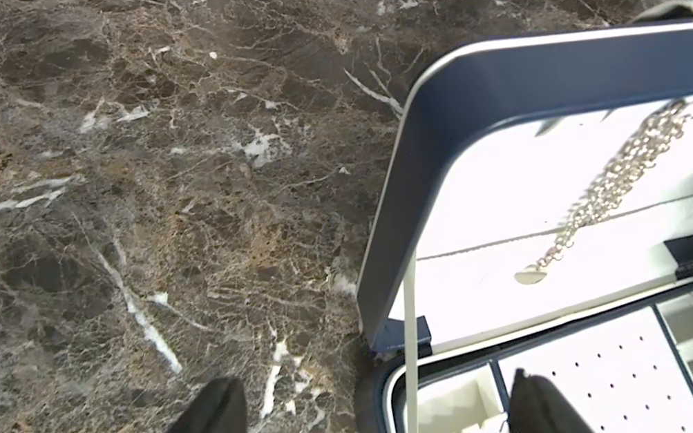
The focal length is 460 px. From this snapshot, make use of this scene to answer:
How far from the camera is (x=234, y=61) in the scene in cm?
36.3

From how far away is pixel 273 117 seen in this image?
352mm

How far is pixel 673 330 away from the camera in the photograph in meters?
0.274

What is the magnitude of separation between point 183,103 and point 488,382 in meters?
0.267

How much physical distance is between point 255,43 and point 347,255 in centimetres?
17.8

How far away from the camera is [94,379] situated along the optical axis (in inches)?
11.33

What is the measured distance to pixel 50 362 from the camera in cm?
28.7

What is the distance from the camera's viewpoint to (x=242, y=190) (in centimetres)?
33.2

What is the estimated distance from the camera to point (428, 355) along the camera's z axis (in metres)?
0.252

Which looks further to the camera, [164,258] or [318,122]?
[318,122]

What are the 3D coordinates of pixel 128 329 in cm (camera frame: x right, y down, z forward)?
(-12.7, 5.9, 29.7)

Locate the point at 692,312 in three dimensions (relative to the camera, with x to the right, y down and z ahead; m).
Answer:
(0.209, 0.053, 0.279)

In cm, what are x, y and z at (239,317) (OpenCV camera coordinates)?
(-6.5, 5.5, 30.7)

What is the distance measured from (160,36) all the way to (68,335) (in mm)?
206

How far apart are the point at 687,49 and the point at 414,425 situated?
16.3cm

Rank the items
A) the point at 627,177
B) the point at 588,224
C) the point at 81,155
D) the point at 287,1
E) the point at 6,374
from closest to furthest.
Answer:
the point at 627,177
the point at 588,224
the point at 6,374
the point at 81,155
the point at 287,1

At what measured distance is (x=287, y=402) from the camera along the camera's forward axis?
0.976ft

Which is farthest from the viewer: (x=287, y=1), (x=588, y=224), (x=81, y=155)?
(x=287, y=1)

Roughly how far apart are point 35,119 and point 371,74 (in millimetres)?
243

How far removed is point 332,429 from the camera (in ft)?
0.975

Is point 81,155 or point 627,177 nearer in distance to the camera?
point 627,177

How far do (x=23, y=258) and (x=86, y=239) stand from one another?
3.3cm

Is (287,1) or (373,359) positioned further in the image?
(287,1)
